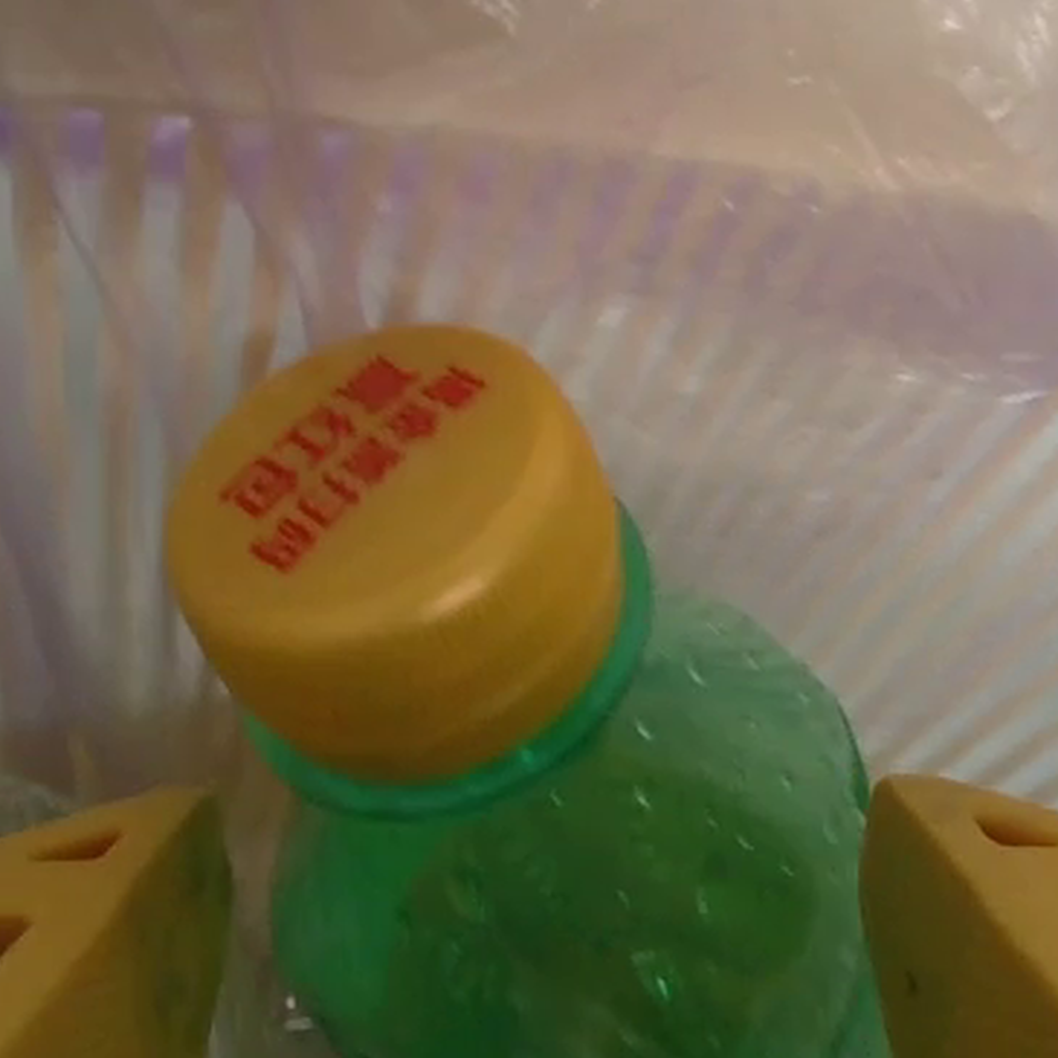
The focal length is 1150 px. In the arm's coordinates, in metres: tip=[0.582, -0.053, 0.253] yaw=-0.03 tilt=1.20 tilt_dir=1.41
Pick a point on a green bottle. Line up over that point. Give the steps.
Green bottle: at (592, 920)
Going straight down, the gripper lands at: (544, 840)
Offset right in the image ≈ 0.001 m
Offset up in the image ≈ -0.009 m
Image right, in the arm's axes = (cos(yaw), sin(yaw)) = (cos(-0.03), sin(-0.03)) = (1.000, -0.030)
Image up, in the arm's axes = (-sin(yaw), cos(yaw)) = (0.030, 1.000)
Move = offset right × image right + offset up × image up = 0.001 × (1.000, -0.030) + (-0.009) × (0.030, 1.000) = (0.001, -0.009) m
Goal = tip + move = (0.582, -0.053) + (0.001, -0.009) = (0.583, -0.062) m
Length of the move = √(0.001² + (-0.009)²) = 0.009 m
Lined up to begin with (within 0.02 m)? 0.009 < 0.02, so yes
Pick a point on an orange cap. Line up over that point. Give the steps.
Orange cap: at (395, 546)
Going straight down, the gripper lands at: (544, 840)
Offset right in the image ≈ -0.019 m
Offset up in the image ≈ 0.004 m
Image right, in the arm's axes = (cos(yaw), sin(yaw)) = (cos(-0.03), sin(-0.03)) = (1.000, -0.030)
Image up, in the arm's axes = (-sin(yaw), cos(yaw)) = (0.030, 1.000)
Move = offset right × image right + offset up × image up = -0.019 × (1.000, -0.030) + 0.004 × (0.030, 1.000) = (-0.019, 0.005) m
Goal = tip + move = (0.582, -0.053) + (-0.019, 0.005) = (0.563, -0.048) m
Length of the move = √((-0.019)² + 0.005²) = 0.01965 m
Lined up to begin with (within 0.02 m)? 0.01965 < 0.02, so yes
